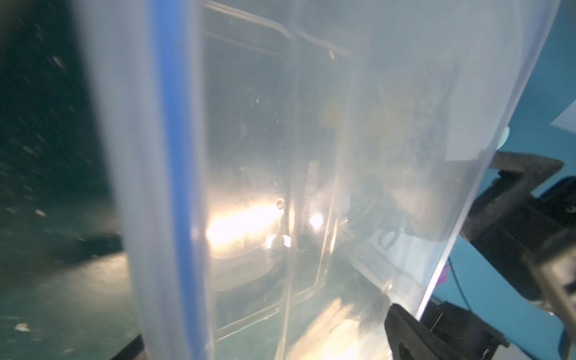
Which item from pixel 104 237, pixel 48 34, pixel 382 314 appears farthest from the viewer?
pixel 382 314

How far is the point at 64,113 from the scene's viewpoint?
0.07m

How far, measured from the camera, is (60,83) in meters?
0.07

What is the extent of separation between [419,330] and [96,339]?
159 millimetres

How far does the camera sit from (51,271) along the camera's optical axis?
88mm

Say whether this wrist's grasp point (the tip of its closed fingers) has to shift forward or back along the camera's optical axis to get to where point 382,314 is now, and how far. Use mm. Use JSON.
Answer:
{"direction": "forward", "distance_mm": 138}

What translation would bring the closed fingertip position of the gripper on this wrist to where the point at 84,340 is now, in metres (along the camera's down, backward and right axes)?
(0.022, -0.011, -0.107)

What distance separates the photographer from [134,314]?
117 millimetres

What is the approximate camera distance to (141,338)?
0.234ft

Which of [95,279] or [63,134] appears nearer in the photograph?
[63,134]

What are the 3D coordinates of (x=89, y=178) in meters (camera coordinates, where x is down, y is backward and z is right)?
(-0.006, -0.085, -0.083)

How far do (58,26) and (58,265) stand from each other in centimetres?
8.9

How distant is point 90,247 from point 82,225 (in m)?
0.01

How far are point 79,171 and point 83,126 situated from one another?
0.057 ft

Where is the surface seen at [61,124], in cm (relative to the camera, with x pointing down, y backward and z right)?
(-2.4, -7.5, -8.4)

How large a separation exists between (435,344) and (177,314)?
0.13 m

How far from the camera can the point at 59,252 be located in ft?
0.29

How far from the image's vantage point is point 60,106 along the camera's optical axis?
7.4 cm

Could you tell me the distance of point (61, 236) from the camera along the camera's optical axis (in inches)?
3.40

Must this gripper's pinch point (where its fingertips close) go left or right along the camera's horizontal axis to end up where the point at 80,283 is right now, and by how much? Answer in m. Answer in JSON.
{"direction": "left", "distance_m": 0.098}

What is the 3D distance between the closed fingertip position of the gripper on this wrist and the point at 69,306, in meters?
0.10

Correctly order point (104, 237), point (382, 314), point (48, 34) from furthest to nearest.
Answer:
point (382, 314) > point (104, 237) > point (48, 34)

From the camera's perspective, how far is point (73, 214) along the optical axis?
8.6 cm

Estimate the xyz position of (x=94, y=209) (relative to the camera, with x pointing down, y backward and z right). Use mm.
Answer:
(7, -90, -85)

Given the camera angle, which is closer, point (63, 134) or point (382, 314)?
point (63, 134)

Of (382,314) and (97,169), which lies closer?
(97,169)

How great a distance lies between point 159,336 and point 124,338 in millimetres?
73
